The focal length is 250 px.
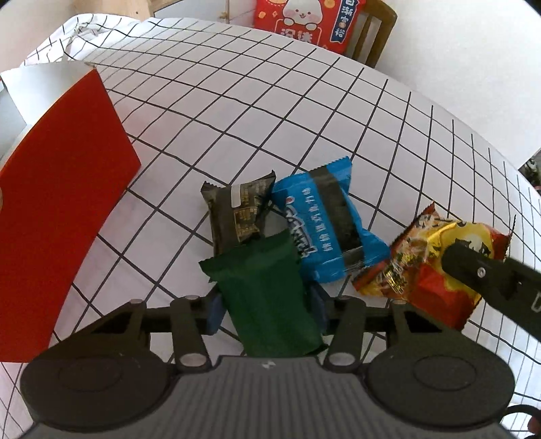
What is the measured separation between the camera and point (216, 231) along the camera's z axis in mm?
161

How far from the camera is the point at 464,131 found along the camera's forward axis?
26.6 centimetres

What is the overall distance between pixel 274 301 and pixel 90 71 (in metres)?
0.174

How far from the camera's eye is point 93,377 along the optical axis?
1.74 inches

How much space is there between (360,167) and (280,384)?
8.12 inches

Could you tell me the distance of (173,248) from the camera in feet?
0.579

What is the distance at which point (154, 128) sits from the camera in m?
0.224

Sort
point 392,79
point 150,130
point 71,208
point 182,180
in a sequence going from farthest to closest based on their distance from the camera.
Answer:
point 392,79 > point 150,130 > point 182,180 > point 71,208

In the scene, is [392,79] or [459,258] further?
[392,79]

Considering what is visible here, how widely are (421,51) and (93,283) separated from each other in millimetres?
1056

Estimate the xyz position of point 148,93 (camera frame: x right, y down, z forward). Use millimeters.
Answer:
(-141, -156, 247)

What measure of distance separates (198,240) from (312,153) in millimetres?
125

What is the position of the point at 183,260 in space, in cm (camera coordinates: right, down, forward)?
(-6.1, 2.6, 17.3)

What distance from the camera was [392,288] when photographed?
0.145 meters

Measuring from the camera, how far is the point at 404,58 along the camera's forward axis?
67.7cm

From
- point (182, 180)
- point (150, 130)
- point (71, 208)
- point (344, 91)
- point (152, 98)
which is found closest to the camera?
point (71, 208)

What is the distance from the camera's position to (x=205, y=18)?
0.503 meters

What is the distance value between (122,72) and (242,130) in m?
0.232

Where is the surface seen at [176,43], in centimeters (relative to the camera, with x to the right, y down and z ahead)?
(-14.3, -28.5, 30.2)

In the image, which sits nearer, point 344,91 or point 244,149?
point 244,149

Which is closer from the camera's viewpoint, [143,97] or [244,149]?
[244,149]

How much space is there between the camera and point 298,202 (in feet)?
0.536

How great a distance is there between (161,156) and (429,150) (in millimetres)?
284
